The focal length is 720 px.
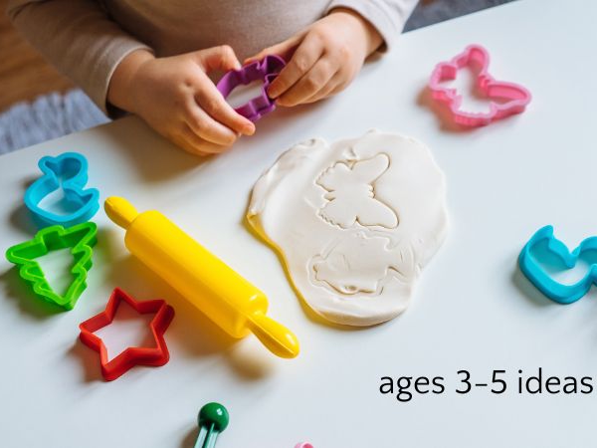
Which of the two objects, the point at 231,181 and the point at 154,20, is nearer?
the point at 231,181

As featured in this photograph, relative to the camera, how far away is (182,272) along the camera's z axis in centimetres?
57

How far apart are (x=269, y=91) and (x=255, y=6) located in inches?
6.6

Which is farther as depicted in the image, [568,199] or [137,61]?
[137,61]

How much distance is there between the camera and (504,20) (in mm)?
767

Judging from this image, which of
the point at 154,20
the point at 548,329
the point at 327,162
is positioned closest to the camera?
the point at 548,329

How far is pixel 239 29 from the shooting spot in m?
0.82

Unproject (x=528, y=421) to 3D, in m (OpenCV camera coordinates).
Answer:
(0.16, 0.13, 0.49)

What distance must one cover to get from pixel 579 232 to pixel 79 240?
16.7 inches

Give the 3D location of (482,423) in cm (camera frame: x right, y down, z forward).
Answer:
(12, 14, 49)

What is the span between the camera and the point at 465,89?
2.37 feet

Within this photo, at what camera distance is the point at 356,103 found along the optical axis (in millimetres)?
718

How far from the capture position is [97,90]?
0.77 metres

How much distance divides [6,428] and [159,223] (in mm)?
193

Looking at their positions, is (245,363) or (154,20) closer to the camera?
(245,363)

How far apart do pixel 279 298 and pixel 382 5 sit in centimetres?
37

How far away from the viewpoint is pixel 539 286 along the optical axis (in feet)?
1.81

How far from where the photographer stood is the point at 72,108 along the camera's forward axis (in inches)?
47.6

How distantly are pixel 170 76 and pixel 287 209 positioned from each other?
191 mm

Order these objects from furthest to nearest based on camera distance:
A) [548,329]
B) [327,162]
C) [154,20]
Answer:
[154,20] → [327,162] → [548,329]

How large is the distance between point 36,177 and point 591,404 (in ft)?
1.71

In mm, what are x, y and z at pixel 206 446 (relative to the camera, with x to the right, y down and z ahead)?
(-62, 149, 485)

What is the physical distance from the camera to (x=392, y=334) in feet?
1.77
